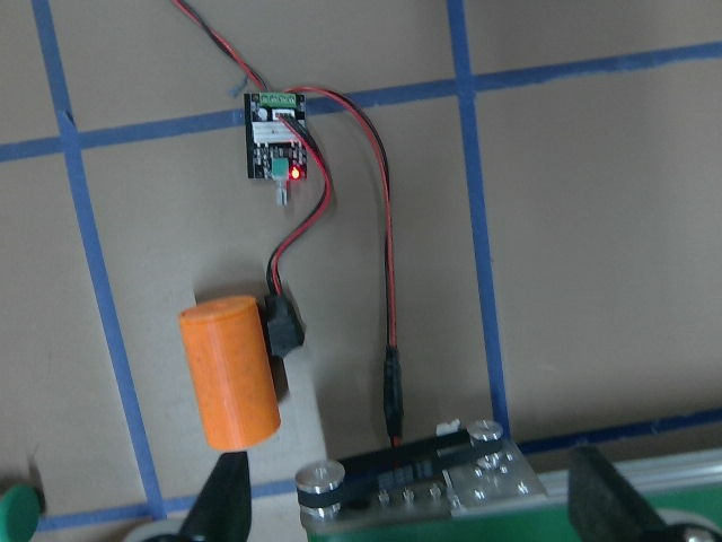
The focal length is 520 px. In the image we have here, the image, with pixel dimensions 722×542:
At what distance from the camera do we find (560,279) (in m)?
0.34

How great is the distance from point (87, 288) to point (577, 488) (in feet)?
0.98

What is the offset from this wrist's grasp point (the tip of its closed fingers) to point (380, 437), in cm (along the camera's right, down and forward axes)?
(-0.1, 5.3, 19.1)

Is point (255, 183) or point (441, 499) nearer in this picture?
point (441, 499)

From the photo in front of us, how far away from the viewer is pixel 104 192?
1.042ft

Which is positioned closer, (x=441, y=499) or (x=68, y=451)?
(x=441, y=499)

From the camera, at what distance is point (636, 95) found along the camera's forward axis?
12.73 inches

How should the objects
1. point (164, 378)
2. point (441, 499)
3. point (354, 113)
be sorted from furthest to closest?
point (164, 378), point (354, 113), point (441, 499)

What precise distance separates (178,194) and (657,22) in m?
0.31

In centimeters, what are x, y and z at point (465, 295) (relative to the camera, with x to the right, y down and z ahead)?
(6.6, 1.4, 33.9)

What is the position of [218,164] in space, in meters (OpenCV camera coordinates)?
(-0.089, -0.066, 0.318)

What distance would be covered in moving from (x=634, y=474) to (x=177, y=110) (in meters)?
0.34

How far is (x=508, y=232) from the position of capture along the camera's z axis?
1.097 ft

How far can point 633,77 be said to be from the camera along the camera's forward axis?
0.32m

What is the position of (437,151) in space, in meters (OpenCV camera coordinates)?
(0.045, -0.075, 0.323)

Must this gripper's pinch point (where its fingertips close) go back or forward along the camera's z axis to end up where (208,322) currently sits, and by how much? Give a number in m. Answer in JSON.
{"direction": "forward", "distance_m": 0.130}

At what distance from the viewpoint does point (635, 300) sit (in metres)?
0.35

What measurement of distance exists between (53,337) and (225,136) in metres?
0.17

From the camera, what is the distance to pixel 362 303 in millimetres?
337

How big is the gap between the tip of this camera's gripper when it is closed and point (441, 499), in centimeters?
14.9

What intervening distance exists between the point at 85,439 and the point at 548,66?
37.8cm

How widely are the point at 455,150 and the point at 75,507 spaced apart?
34.3 cm

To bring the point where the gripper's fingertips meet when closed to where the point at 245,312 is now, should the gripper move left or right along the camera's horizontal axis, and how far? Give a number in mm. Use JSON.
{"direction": "left", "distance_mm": 80}

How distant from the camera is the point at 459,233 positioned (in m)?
0.33

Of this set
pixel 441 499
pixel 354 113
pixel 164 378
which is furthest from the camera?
pixel 164 378

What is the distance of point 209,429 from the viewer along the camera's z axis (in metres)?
0.31
